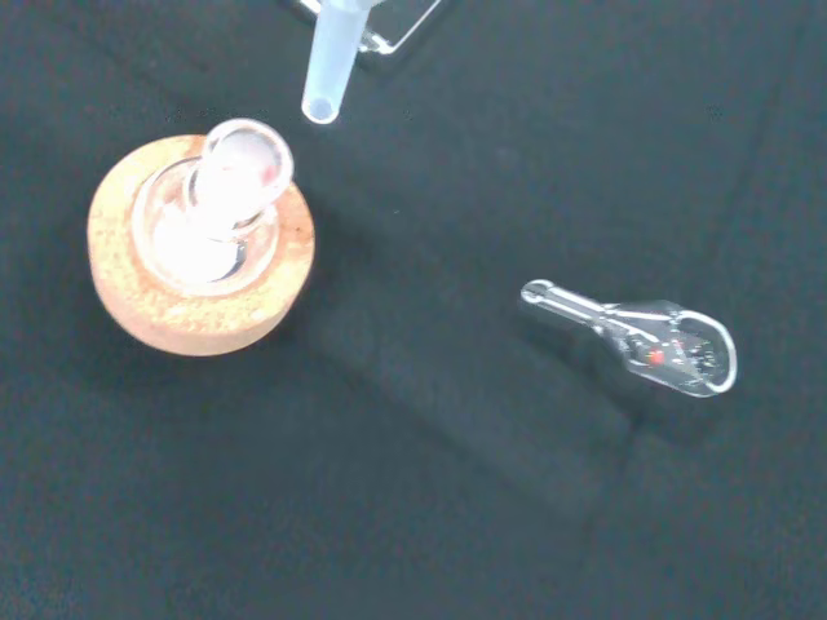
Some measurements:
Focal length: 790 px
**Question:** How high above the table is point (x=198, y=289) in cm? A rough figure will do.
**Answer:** 3

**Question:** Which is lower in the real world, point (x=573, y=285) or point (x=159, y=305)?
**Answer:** point (x=573, y=285)

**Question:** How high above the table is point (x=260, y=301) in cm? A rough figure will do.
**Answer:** 3

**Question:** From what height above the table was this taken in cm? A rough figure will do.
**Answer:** 30

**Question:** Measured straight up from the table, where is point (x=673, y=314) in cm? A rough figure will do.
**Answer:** 3

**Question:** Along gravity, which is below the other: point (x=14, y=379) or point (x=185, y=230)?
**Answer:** point (x=14, y=379)

